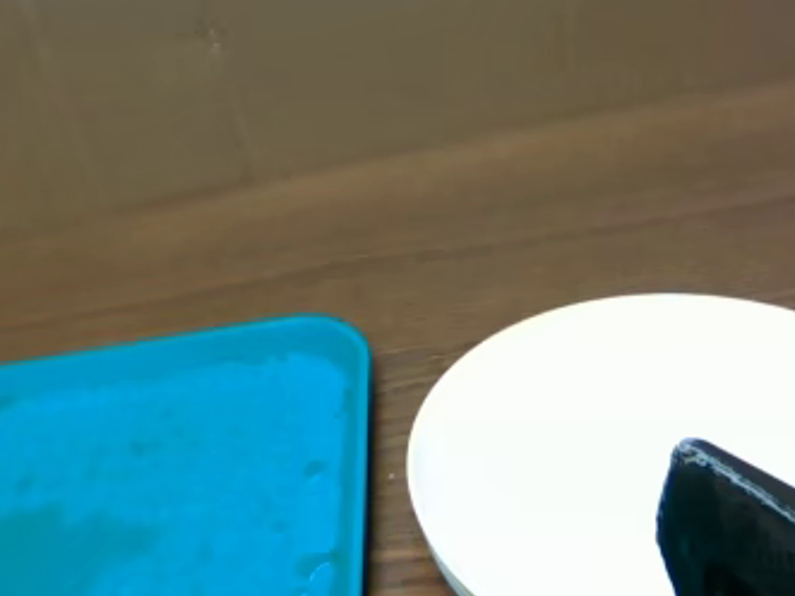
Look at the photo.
Prompt: Tell me whether the jaws would still fall short of the white plate at (560,412) once pushed 0.1 meters along their axis. Write 1 for yes and 0 for no.
Response: 1

Prompt: Looking at the image, how far left or right of the fingertips is the white plate at (560,412)? Report lengths in meters.
Response: 0.115 meters to the right

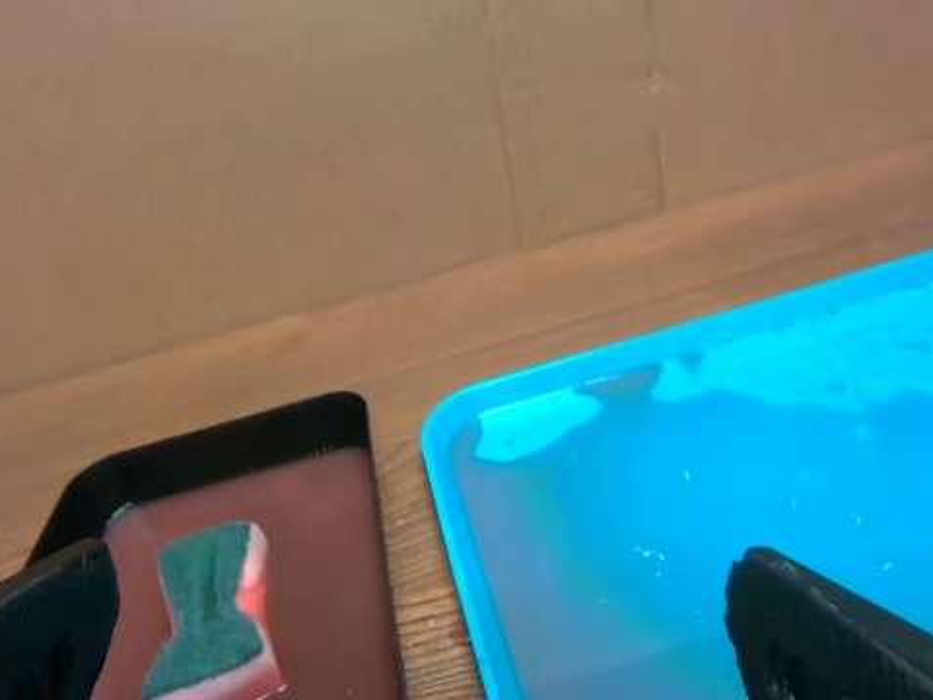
Prompt: Tell me whether the jaws would still fall short of the sponge once pushed 0.2 meters along their axis. Write 1 for yes and 0 for no.
Response: 0

Prompt: Looking at the image, how far left or right of the fingertips is the sponge? Report lengths in meters.
Response: 0.084 meters to the left

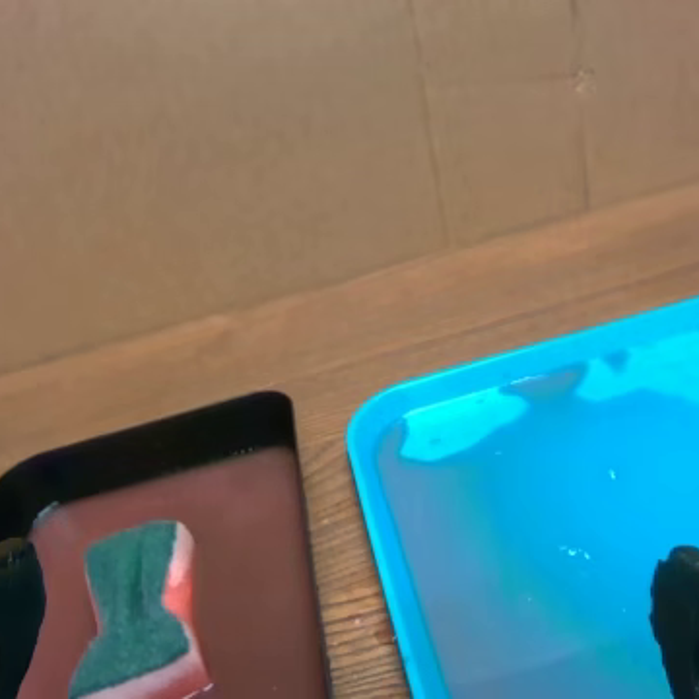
Prompt: Tell me whether the jaws would still fall short of the sponge once pushed 0.05 meters along their axis. Write 1 for yes and 0 for no.
Response: 1

Prompt: Looking at the image, how far left or right of the fingertips is the sponge? Report lengths in meters.
Response: 0.082 meters to the left

